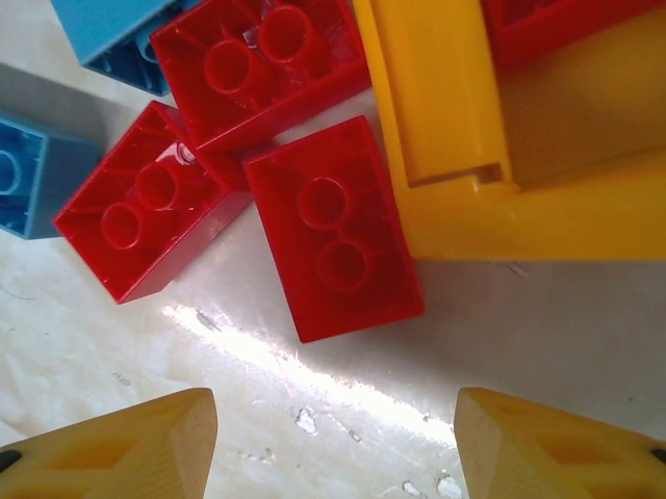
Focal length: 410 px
Of the red lego at pixel (323, 192) or the blue brick at pixel (107, 31), which one would someone be wrong to call the one on the right in this photo?
The blue brick.
Is it false or true that the red lego at pixel (323, 192) lies on the side of the blue brick at pixel (107, 31) opposite the right?
False.
